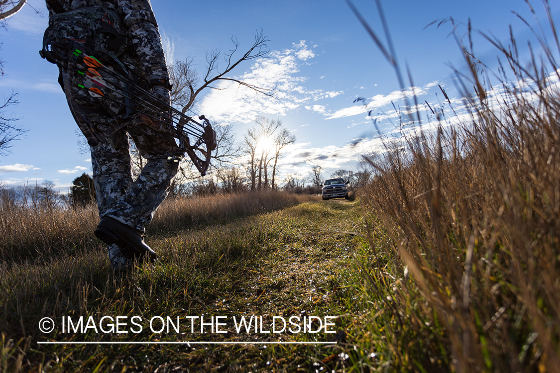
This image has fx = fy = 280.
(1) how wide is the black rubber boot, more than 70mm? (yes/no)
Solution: Yes
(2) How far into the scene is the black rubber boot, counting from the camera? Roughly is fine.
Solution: 1154mm
